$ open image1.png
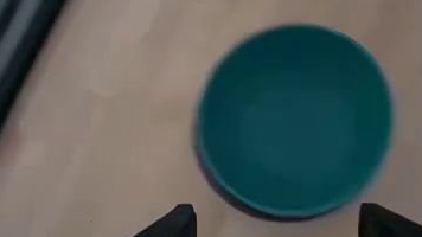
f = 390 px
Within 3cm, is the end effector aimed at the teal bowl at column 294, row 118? No
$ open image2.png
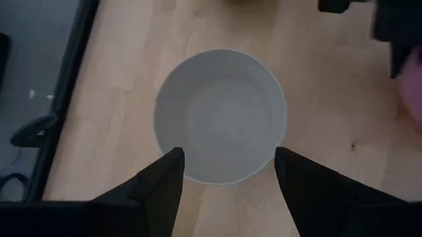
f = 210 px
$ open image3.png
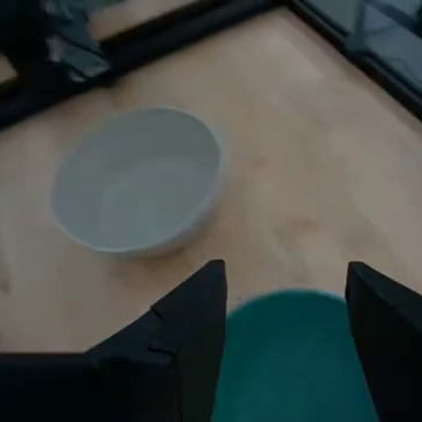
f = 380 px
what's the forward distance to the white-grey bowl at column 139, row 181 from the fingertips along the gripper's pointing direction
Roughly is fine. Approximately 34cm
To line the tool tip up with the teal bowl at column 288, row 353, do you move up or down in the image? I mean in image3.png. Down
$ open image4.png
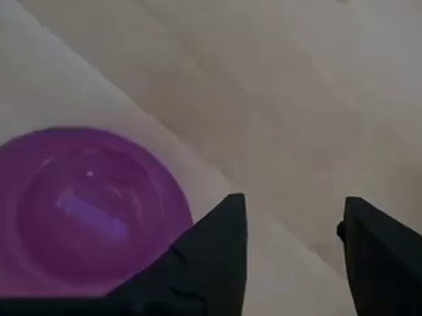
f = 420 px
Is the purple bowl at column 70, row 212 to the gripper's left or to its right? Left
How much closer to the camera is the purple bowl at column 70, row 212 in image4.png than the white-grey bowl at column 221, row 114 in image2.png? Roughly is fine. 6cm
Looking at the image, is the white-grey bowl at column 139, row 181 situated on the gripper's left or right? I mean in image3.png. Left
